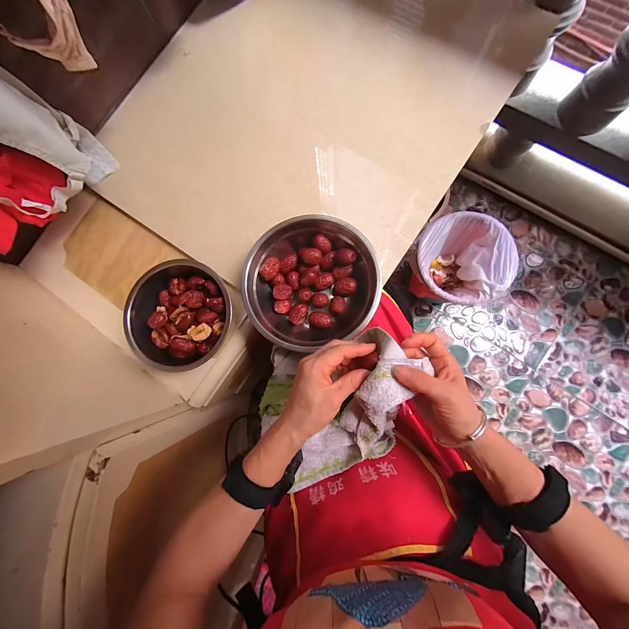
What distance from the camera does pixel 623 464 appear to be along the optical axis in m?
0.737

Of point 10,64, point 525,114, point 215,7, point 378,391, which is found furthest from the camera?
point 525,114

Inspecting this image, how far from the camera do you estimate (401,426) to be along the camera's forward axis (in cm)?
41.9

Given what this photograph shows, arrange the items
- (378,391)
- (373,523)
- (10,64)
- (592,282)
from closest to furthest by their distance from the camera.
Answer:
1. (378,391)
2. (373,523)
3. (10,64)
4. (592,282)

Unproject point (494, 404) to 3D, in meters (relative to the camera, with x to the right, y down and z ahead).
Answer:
(0.501, 0.250, 0.778)

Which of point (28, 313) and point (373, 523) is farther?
point (28, 313)

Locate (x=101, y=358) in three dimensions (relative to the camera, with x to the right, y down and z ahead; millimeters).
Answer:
(-345, 72, 452)

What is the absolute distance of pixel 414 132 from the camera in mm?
475

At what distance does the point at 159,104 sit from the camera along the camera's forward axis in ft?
1.779

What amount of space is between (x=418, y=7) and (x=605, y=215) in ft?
2.629

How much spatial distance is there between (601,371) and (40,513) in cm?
116.8

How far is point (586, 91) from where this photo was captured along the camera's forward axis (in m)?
0.571

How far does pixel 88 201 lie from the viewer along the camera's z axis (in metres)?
0.520

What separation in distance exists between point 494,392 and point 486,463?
0.623 m

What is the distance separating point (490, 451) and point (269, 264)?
1.131 ft

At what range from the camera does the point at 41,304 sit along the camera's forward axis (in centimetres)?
45.1

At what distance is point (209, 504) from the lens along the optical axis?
0.284 metres

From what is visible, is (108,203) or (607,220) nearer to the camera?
(108,203)

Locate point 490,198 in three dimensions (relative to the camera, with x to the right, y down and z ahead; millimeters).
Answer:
(538, -356, 853)

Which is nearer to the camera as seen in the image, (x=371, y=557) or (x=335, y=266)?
(x=371, y=557)

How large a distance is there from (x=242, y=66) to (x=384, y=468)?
78.5cm

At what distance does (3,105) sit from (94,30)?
237 mm

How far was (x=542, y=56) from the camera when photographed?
583mm
